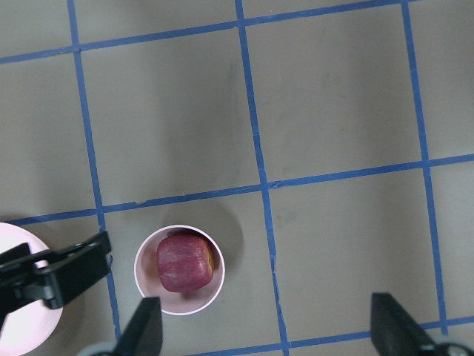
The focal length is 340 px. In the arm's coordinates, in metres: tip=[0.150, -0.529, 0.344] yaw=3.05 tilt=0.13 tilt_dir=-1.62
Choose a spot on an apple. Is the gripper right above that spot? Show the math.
Apple: pixel (185, 261)
Spot straight below the gripper: (250, 225)
Gap right in the picture ≈ -0.085 m
Gap up in the picture ≈ -0.037 m
Picture right, in the arm's axes = (cos(yaw), sin(yaw)) = (cos(3.05), sin(3.05)) = (-0.996, 0.091)
Picture up, in the arm's axes = (-sin(yaw), cos(yaw)) = (-0.091, -0.996)
Move = gap right × picture right + gap up × picture up = -0.085 × (-0.996, 0.091) + (-0.037) × (-0.091, -0.996) = (0.088, 0.029) m
Target = tip + move = (0.150, -0.529) + (0.088, 0.029) = (0.238, -0.500) m
Length of the move = √(0.088² + 0.029²) = 0.093 m
Lined up (within 0.02 m)? 0.093 ≥ 0.02, so no
